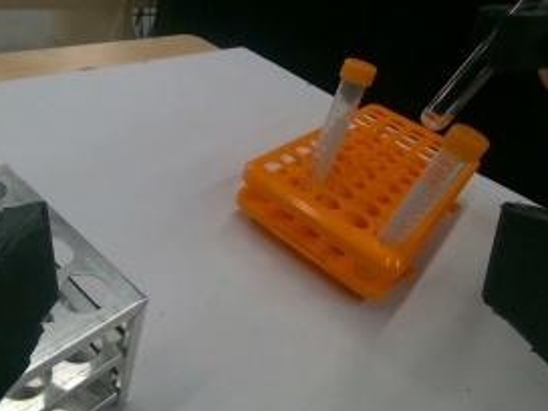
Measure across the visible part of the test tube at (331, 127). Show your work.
True size ≈ 8.2 cm
Endpoints: (310, 173), (364, 61)
Size in the image = sqrt((364 - 310)^2 + (173 - 61)^2) = 124 px
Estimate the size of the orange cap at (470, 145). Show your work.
True size ≈ 2.1 cm
Endpoints: (448, 131), (483, 154)
Size in the image = sqrt((483 - 448)^2 + (154 - 131)^2) = 42 px
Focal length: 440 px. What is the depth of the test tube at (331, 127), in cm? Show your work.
Distance from the camera = focal length * true size / size in the image = 440 * 8.2 / 124 = 29.1 cm
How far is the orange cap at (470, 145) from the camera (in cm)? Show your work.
Distance from the camera = focal length * true size / size in the image = 440 * 2.1 / 42 = 22.0 cm
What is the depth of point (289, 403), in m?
0.227
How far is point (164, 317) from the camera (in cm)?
25.0
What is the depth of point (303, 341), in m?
0.261
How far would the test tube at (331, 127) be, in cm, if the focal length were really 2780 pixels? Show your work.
Distance from the camera = focal length * true size / size in the image = 2780 * 8.2 / 124 = 183.8 cm
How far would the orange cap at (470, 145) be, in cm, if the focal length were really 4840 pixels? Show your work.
Distance from the camera = focal length * true size / size in the image = 4840 * 2.1 / 42 = 242.0 cm
